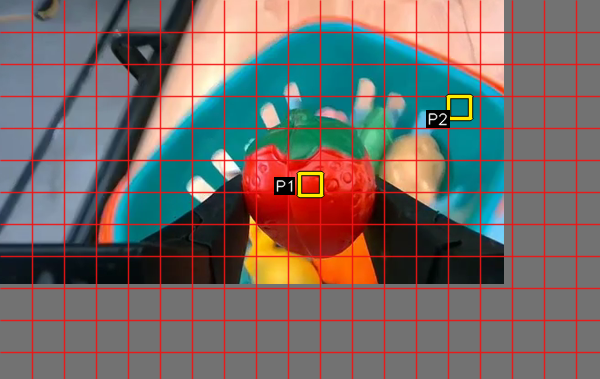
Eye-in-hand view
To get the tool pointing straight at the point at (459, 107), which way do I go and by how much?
10.5 centimetres right; 1.0 centimetres up
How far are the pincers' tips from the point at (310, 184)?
3.1 centimetres
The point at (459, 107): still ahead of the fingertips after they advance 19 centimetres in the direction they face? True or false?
false
